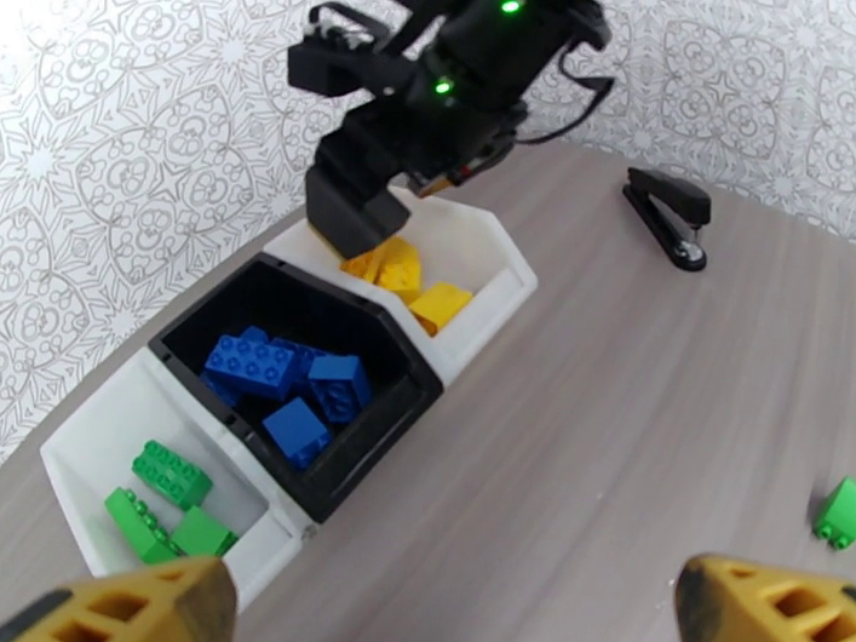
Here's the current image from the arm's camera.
> Is the black stapler right of the claw?
Yes.
> To put the black stapler where the blue brick located at (338,379) is, should it go right or left in the photo?
left
> Which way does the black stapler have to go in the picture to reach the yellow lego located at (443,301)? Up or down?
down
> With the gripper held still, would the green brick located at (167,471) need to move right to line up with it?
Yes.
> To end up at the yellow lego located at (443,301), should the black stapler be nudged left or right?
left
> Picture the gripper moving 400 mm forward the way it points: would its fingertips end up short of the yellow lego located at (443,301)?
No.
> If someone slid the black stapler over to the green brick located at (167,471), would it travel up or down in the frame?
down
> For reaching the blue brick located at (338,379), does the black stapler go up or down in the picture?
down
